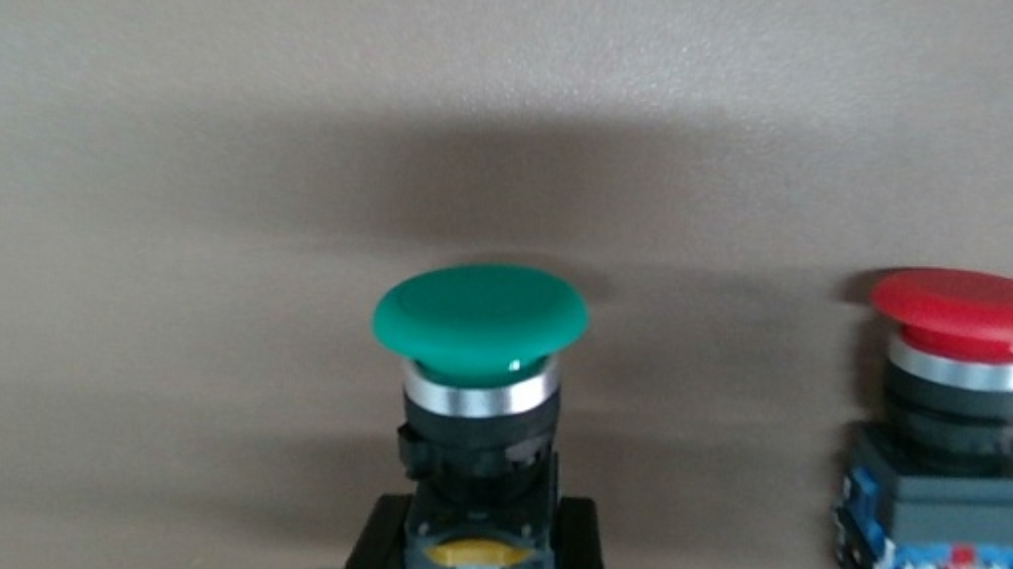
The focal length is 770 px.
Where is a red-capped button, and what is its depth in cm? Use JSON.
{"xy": [958, 313], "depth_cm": 15.4}
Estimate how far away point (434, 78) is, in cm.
17.7
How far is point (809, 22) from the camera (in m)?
0.171
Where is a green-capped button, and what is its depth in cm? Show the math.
Location: (480, 327)
Edge pixels: (373, 326), (586, 326)
Size in pixels = 586 - 373 = 213 px
True size ≈ 3.9 cm
Depth = focal length × true size / size in pixels = 770 × 3.9 / 213 = 14.1 cm
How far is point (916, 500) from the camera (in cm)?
16.0
